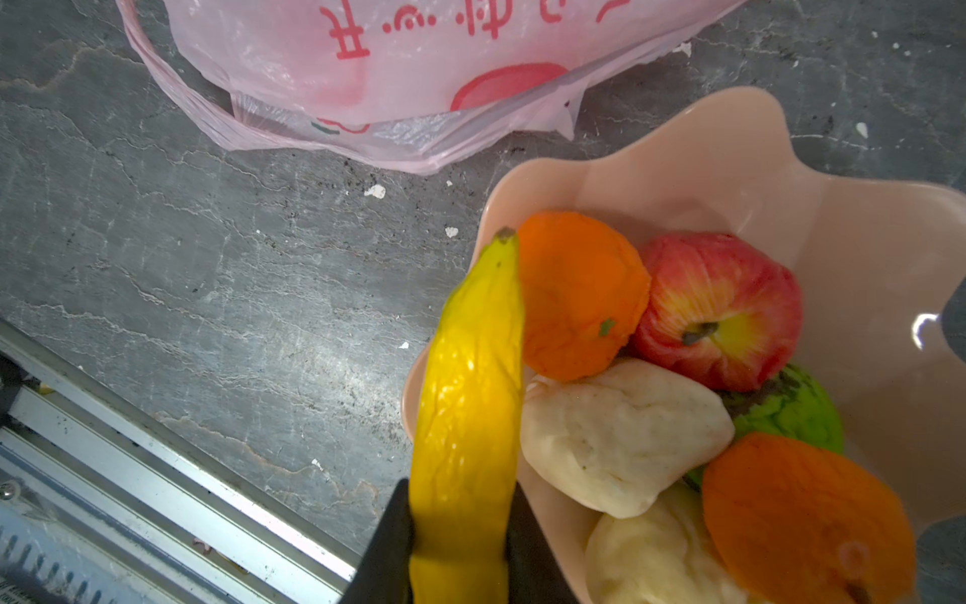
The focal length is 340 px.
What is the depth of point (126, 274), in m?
0.218
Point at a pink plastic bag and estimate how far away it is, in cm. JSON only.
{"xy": [418, 68], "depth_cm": 13.3}
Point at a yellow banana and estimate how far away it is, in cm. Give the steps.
Pixel: (471, 391)
Opposite edges: (418, 413), (520, 421)
Size in the image = √((520 − 418)² + (421 − 413)²) = 102 px
Actual size ≈ 2.4 cm
Distance = focal length × actual size ÷ size in the image = 340 × 2.4 ÷ 102 = 8.0 cm
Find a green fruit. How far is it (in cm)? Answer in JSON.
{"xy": [789, 413], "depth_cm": 13.8}
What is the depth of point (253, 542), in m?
0.219
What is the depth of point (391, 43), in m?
0.125
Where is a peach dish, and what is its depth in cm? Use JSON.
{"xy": [732, 141], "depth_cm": 14.4}
